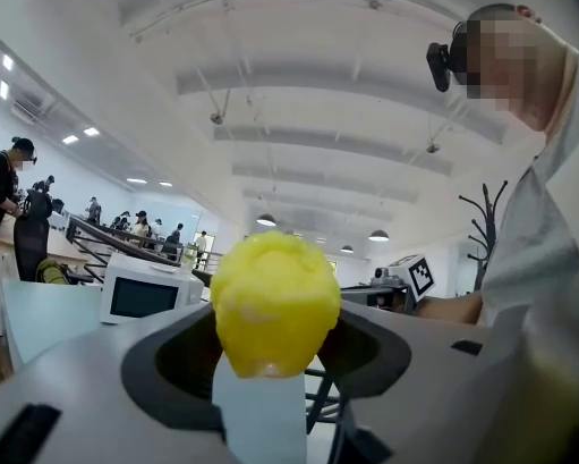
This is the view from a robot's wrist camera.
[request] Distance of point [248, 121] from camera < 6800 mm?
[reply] Yes
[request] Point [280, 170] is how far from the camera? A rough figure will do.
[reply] 481 cm
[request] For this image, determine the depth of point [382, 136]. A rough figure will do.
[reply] 289 cm
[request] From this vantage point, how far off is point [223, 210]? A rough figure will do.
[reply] 511 cm
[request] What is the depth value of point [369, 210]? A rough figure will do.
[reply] 572 cm
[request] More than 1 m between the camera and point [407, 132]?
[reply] Yes
